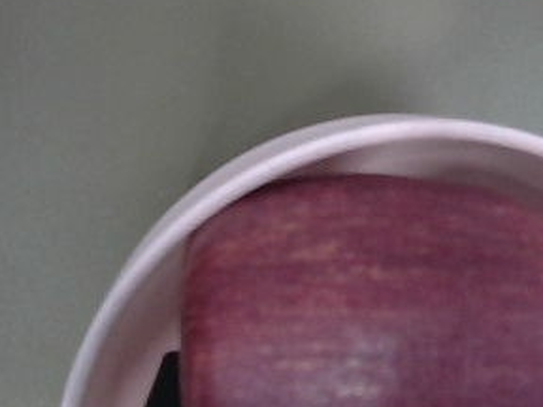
Question: Tell me the distance from the viewpoint to the surface at (451, 200). Measure in inches. Leave out the unit.
Answer: 5.4

Question: From the camera's point of view, which is nearer: the surface at (345, 223) or the surface at (59, 70)?
Answer: surface at (345, 223)

Question: Say how much deeper the surface at (115, 345) sits than the surface at (370, 236). Measure in inches. Leave out the unit.
Answer: 1.2

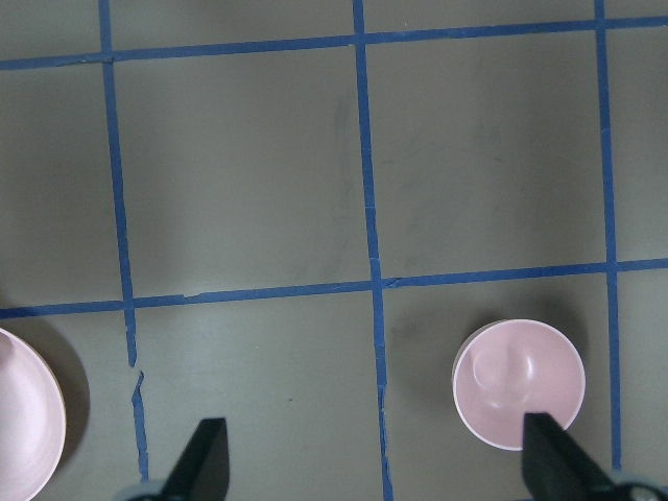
Question: Tell me the distance from the viewpoint to the surface at (187, 273). Measure in inches. Leave out the unit.
Answer: 18.5

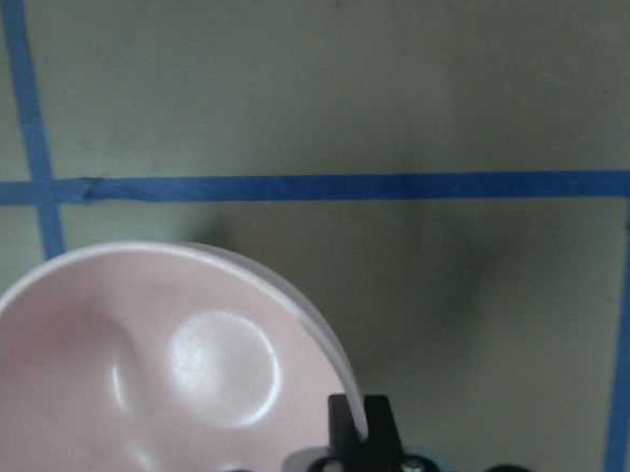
Question: Tell me the distance from the viewpoint to the surface at (352, 110). Measure in inches. Leave out the unit.
Answer: 7.4

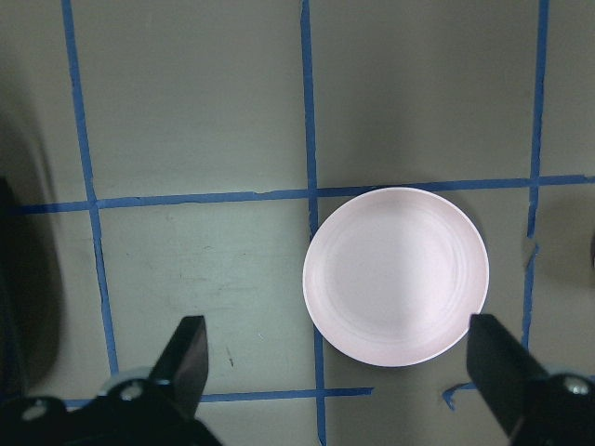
Question: Tell me the distance from the viewpoint to the surface at (200, 282). Measure in inches. Leave out the unit.
Answer: 19.3

